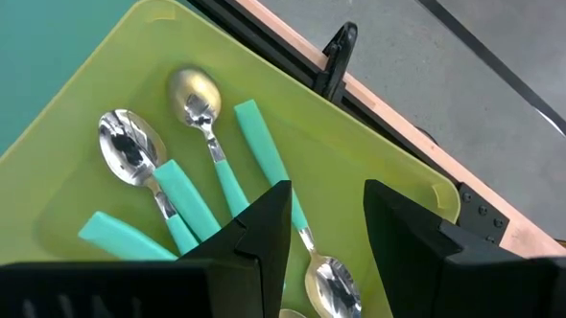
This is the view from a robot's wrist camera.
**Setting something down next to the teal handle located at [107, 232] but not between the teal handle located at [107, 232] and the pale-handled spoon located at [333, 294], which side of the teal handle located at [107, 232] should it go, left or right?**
left

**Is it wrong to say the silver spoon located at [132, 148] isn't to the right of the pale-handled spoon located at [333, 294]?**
no

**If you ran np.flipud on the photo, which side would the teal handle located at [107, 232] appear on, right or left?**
left

